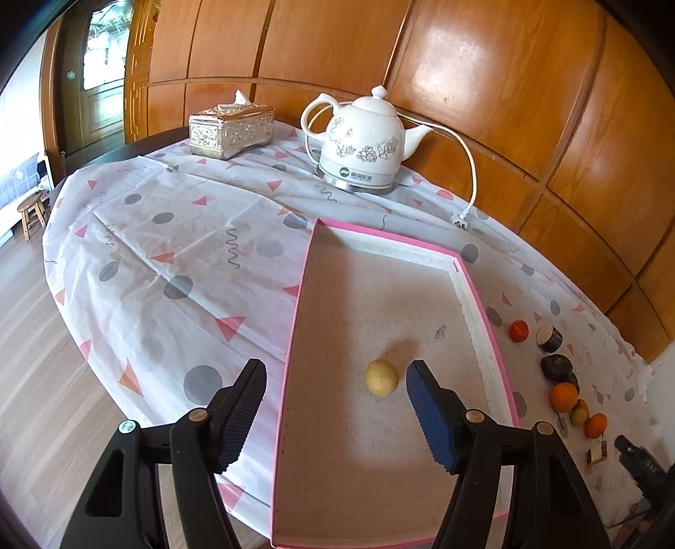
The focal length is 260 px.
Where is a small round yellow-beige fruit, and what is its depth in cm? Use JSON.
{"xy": [381, 377], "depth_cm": 17.4}
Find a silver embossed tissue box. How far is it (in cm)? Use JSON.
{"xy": [230, 131], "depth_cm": 40.3}
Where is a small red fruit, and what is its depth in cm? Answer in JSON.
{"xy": [518, 330], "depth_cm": 26.0}
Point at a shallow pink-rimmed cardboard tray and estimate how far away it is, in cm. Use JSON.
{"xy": [337, 303], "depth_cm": 24.0}
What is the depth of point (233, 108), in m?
0.40
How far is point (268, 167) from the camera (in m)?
0.42
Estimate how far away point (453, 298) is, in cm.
28.6
